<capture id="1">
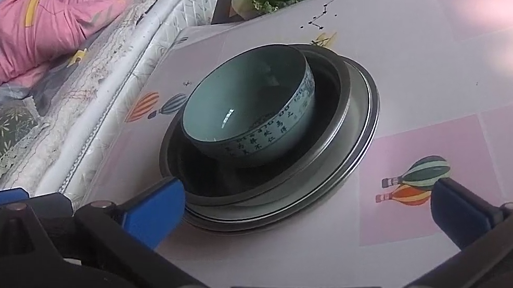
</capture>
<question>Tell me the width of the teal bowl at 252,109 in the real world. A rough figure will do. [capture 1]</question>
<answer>Approx. 111 millimeters.</answer>
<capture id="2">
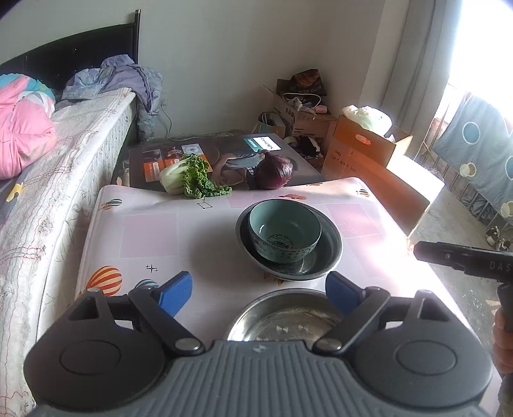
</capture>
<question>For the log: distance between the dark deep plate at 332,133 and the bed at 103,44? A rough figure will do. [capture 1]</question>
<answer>Approx. 646 millimeters.</answer>
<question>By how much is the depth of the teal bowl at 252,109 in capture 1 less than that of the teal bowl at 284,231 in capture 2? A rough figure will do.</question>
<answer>60 millimeters.</answer>
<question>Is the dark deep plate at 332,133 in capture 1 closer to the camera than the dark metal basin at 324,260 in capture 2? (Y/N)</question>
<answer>Y.</answer>
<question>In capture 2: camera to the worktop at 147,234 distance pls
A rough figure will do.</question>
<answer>Approx. 385 millimeters.</answer>
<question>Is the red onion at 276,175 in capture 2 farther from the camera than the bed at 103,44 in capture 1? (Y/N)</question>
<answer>N.</answer>
